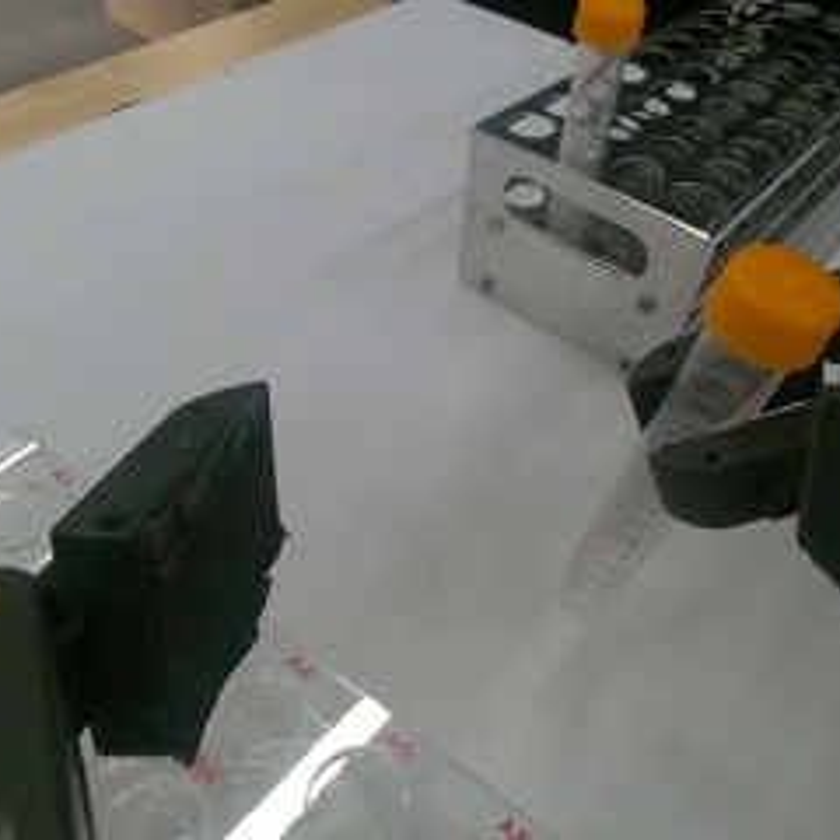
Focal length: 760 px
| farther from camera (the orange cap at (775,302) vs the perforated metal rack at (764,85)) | perforated metal rack |
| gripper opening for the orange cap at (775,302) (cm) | 2 |
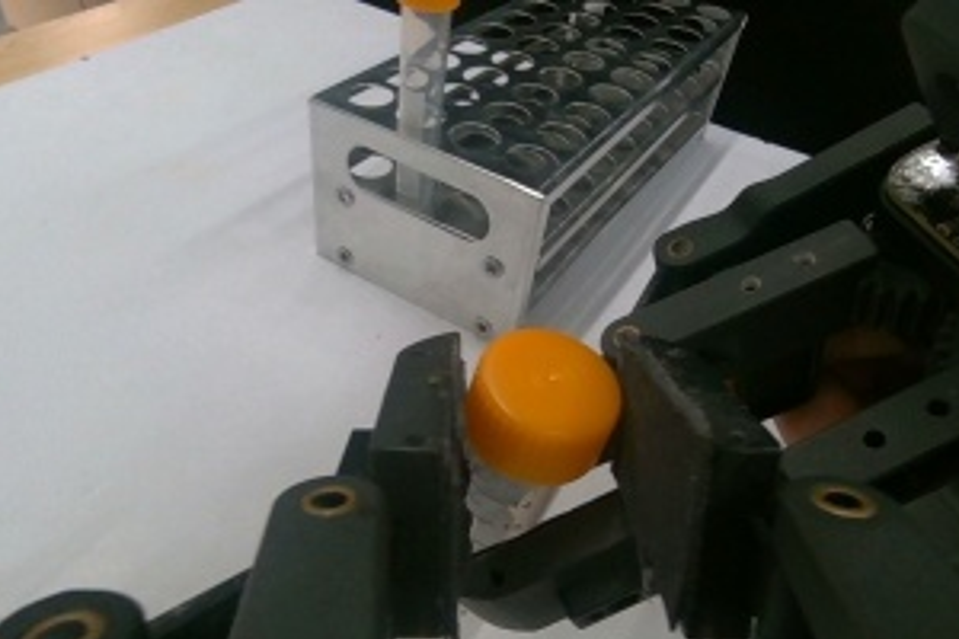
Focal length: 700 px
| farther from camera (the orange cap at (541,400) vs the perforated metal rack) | perforated metal rack |
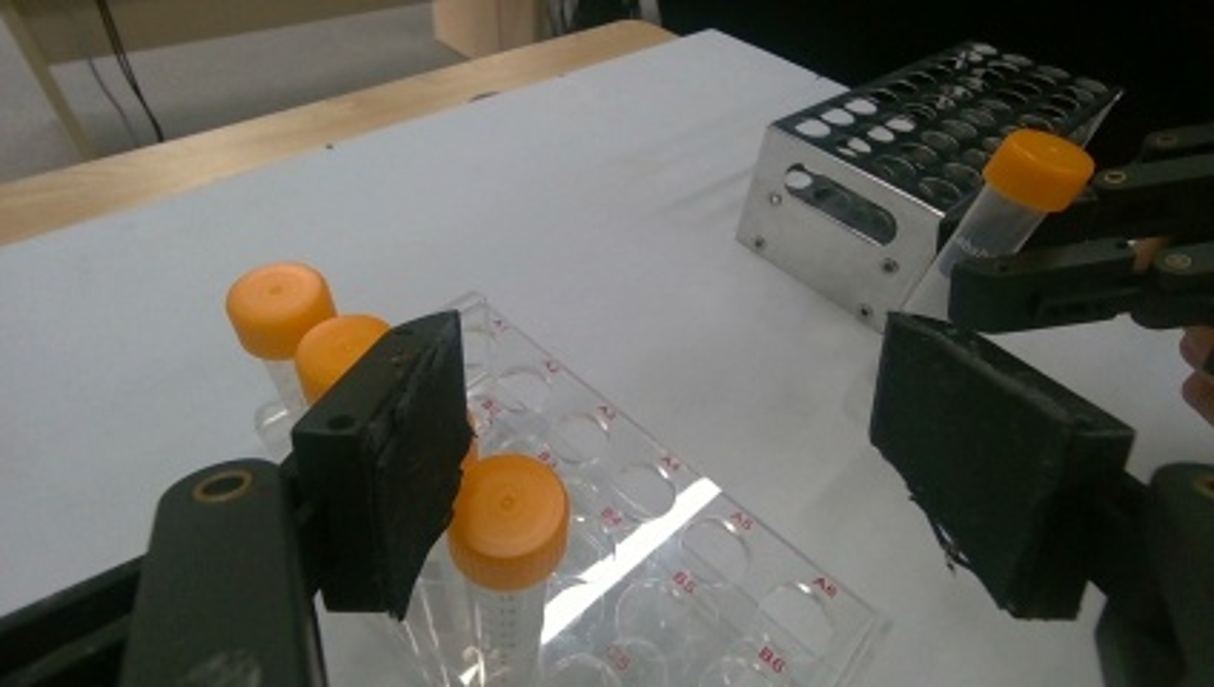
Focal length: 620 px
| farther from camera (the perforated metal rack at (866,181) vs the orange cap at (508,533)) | perforated metal rack |
